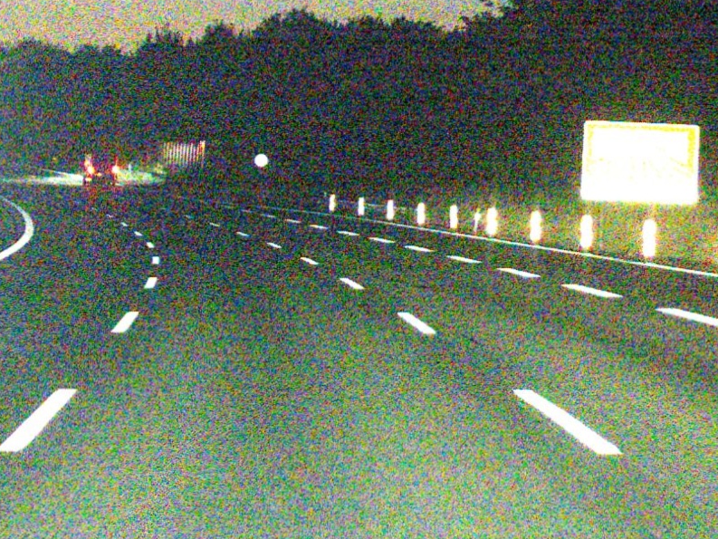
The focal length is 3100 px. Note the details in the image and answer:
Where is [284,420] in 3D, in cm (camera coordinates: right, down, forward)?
(-52, 105, 2175)

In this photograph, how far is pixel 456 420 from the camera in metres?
21.9

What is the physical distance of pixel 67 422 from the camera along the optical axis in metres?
21.4

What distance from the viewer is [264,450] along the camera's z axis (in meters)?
19.0

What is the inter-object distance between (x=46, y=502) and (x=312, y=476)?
2.24 meters

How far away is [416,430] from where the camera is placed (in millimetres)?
20895

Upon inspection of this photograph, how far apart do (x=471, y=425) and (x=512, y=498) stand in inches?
200

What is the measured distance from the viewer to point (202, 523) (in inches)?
588

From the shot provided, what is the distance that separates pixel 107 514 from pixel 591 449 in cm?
458

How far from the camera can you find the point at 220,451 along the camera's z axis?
1894 centimetres

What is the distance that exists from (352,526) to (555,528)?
969mm

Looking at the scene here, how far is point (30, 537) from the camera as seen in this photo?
564 inches

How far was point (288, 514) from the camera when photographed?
15.5 meters

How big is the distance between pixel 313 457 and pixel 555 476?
1842 mm

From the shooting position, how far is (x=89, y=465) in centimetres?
1800

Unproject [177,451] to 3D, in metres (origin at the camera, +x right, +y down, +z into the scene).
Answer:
(-1.11, 1.10, 18.90)

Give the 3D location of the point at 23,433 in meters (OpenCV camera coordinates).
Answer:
(-2.19, 1.07, 20.40)
